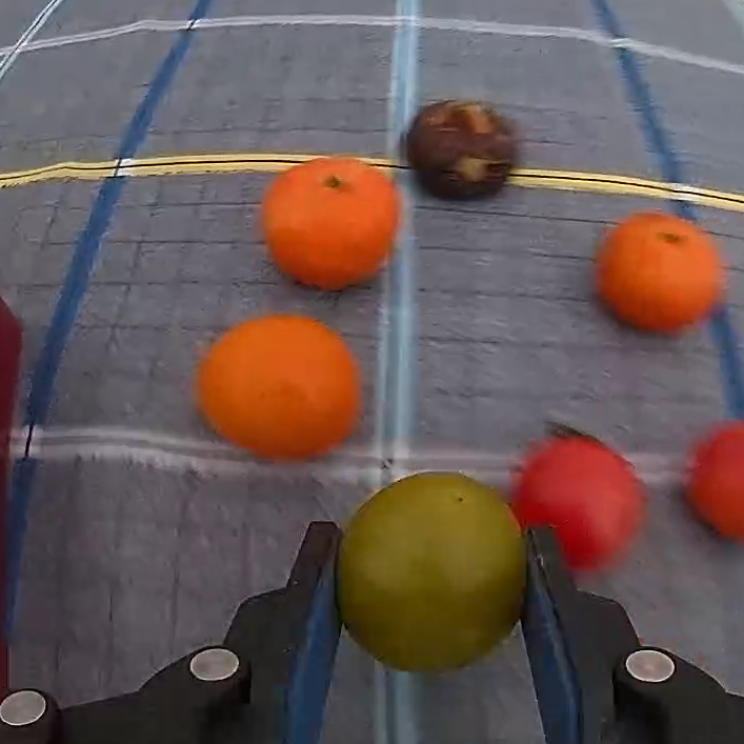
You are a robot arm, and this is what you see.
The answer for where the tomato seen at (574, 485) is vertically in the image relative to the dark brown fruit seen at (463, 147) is down.
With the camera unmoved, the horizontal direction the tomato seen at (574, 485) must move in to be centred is left.
